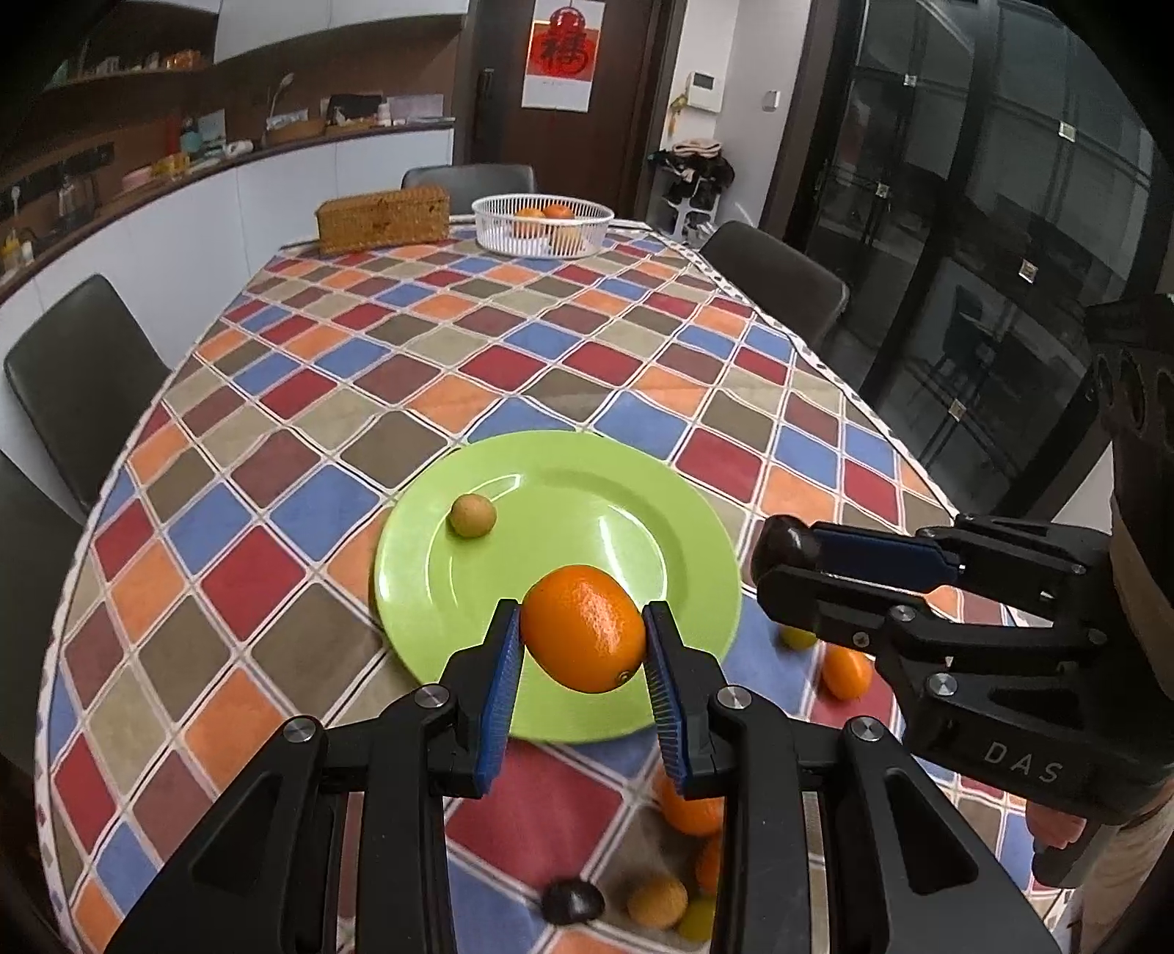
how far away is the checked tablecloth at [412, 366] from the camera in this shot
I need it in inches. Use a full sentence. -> Seen from the camera, the checked tablecloth lies at a depth of 16.5 inches.
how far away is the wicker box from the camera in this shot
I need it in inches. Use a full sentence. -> Seen from the camera, the wicker box lies at a depth of 25.6 inches.
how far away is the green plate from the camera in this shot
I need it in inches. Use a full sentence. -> Seen from the camera, the green plate lies at a depth of 12.0 inches.
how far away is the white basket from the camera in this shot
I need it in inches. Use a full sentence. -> Seen from the camera, the white basket lies at a depth of 24.3 inches.
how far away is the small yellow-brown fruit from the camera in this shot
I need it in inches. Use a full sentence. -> Seen from the camera, the small yellow-brown fruit lies at a depth of 10.6 inches.
